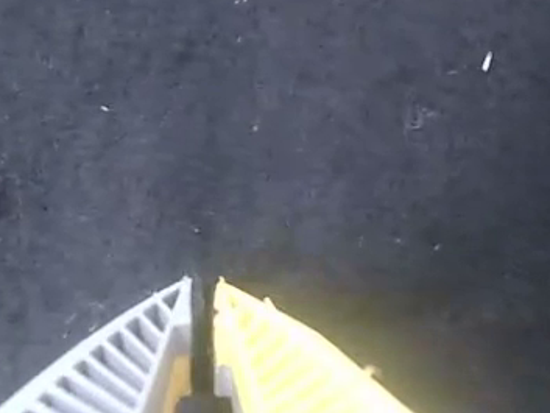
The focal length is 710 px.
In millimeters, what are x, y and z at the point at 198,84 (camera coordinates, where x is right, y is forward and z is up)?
(-15, 140, 24)

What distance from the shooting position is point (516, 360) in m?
0.136

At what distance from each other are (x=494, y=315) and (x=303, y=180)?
4.5 cm

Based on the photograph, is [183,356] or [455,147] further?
[455,147]

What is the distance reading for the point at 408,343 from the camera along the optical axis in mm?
137

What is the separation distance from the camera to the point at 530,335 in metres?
0.137

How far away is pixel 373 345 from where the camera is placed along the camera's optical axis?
0.137 m

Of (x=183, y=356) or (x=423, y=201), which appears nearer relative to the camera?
(x=183, y=356)

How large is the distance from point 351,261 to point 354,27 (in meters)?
0.046

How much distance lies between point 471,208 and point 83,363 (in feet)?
0.257

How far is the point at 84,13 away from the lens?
0.463 feet

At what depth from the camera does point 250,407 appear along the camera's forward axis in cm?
10.0

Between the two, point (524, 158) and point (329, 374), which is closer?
point (329, 374)

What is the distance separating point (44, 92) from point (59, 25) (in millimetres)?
14

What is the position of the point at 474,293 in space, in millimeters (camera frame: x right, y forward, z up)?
(38, 137, -17)

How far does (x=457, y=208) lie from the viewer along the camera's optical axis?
0.454 feet

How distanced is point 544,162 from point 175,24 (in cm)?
7.8

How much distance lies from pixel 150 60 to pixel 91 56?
12mm

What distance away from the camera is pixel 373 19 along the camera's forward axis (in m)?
0.141

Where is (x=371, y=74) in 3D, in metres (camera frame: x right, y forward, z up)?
(0.019, 0.140, 0.026)

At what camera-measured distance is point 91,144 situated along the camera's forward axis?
0.139 m
